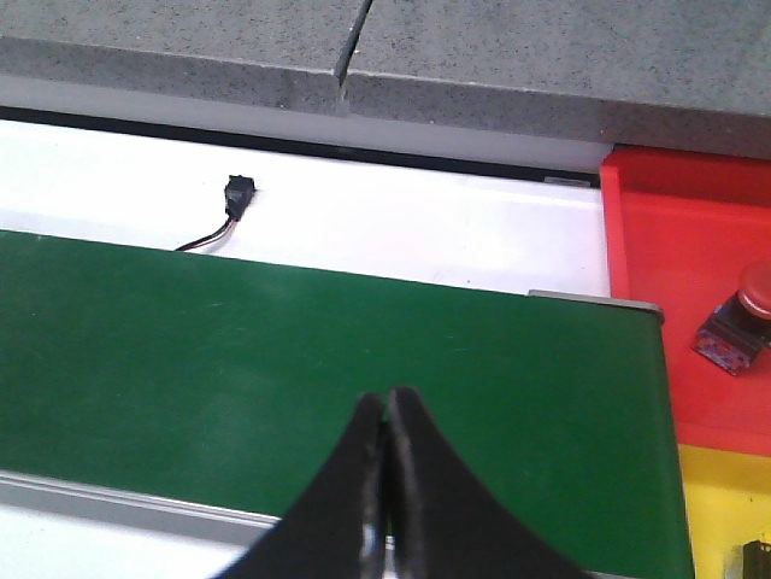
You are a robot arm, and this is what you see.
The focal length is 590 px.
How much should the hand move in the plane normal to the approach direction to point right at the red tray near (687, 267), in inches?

In the end effector's frame, pointing the fingers straight at the red tray near (687, 267) calls for a shift of 9.0 in to the right and 3.3 in down.

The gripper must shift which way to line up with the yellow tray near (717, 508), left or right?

To bring the tool in line with the yellow tray near (717, 508), nudge it right.

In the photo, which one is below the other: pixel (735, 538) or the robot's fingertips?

Pixel (735, 538) appears below the robot's fingertips in the photo.

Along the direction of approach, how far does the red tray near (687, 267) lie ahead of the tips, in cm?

Along where the gripper points, the separation between its tips and the red tray near (687, 267) is 33.7 cm.

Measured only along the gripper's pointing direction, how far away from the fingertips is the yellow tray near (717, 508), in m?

The gripper's remaining advance to be level with the yellow tray near (717, 508) is 0.184 m.

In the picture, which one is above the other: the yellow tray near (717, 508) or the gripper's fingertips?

The gripper's fingertips appear above the yellow tray near (717, 508) in the picture.

